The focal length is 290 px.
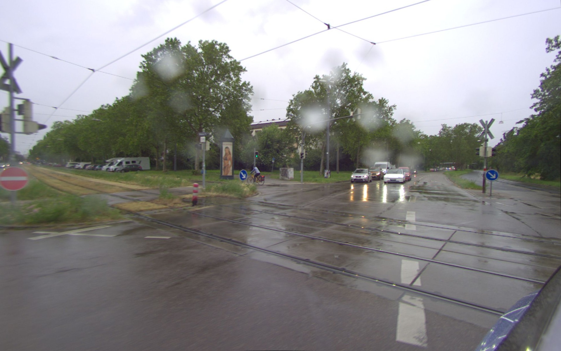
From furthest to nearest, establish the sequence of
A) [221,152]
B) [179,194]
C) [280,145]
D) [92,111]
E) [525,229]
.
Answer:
[92,111] → [280,145] → [221,152] → [179,194] → [525,229]

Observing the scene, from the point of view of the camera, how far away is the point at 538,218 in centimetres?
838

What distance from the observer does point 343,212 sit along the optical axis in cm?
917

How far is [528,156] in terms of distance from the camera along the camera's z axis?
3748cm

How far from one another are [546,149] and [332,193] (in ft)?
122

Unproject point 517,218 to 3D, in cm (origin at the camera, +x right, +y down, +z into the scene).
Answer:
(690, 128, 832)

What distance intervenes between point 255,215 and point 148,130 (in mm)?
32273

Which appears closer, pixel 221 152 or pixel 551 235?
pixel 551 235

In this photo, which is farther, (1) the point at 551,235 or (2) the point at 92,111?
(2) the point at 92,111

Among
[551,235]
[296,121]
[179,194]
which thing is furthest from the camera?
[296,121]

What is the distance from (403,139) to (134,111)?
48.3m

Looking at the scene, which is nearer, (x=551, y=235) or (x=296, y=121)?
(x=551, y=235)

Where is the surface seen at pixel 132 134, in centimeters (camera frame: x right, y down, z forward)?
(-2623, -657, 5271)

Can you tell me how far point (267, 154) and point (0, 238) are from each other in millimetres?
49032

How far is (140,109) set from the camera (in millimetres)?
40475

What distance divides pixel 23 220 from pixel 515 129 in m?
49.7

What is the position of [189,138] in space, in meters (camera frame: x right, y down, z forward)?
(-13.18, -4.89, 43.72)

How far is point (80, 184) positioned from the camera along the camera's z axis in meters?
19.7

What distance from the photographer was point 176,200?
438 inches

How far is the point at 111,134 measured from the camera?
5675cm

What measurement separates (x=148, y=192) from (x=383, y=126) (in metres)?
40.3

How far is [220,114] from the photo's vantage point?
3882 centimetres

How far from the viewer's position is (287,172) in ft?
113
